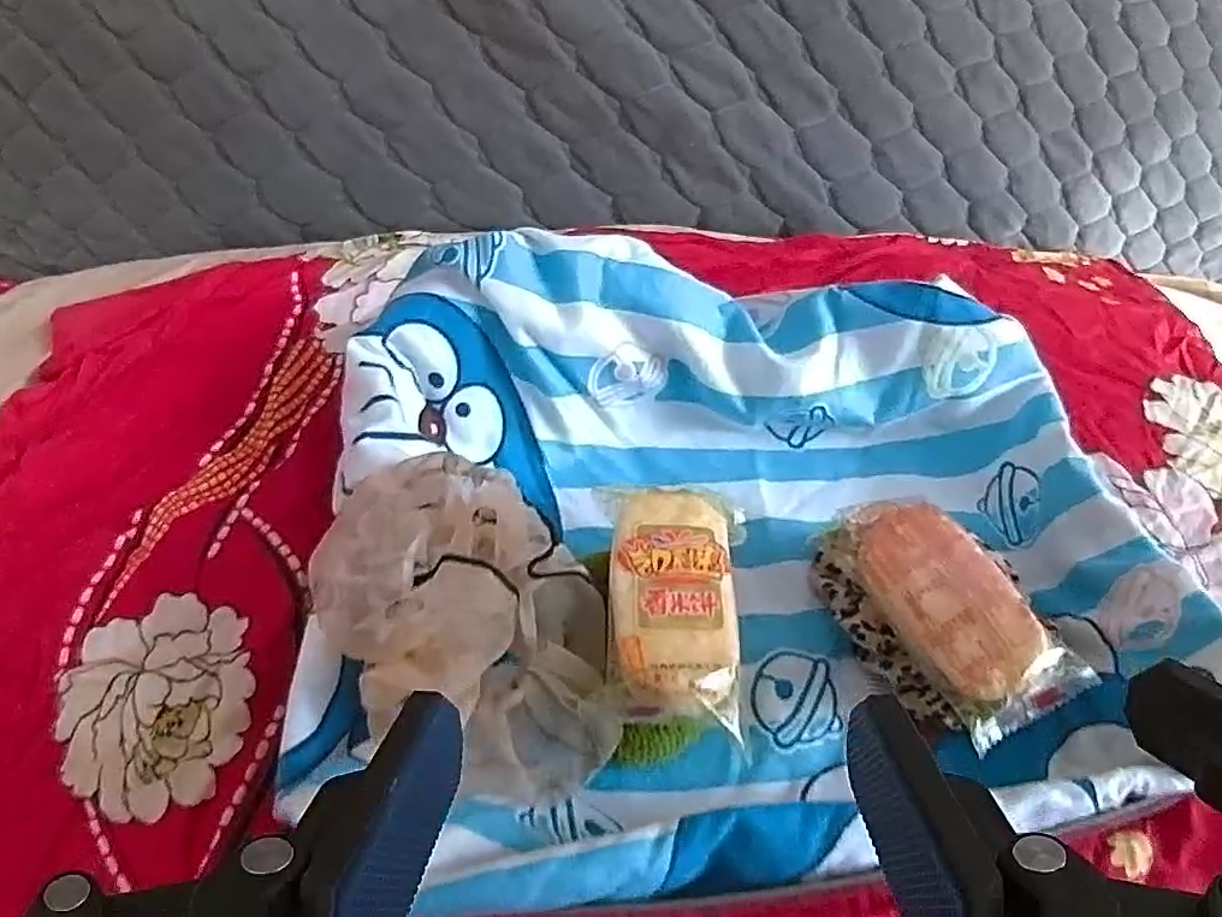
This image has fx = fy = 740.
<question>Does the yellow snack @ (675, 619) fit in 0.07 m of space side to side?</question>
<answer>Yep</answer>
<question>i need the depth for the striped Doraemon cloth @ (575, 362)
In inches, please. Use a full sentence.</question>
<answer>From where the picture was taken, the striped Doraemon cloth @ (575, 362) is about 11.7 in away.</answer>
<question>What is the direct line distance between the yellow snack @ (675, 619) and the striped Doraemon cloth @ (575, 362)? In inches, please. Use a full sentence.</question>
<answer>In the real scene, the yellow snack @ (675, 619) and the striped Doraemon cloth @ (575, 362) are separated by 4.9 in, point to point.</answer>
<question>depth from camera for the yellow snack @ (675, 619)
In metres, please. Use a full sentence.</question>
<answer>The z-distance from the camera to the yellow snack @ (675, 619) is 0.221 m.</answer>
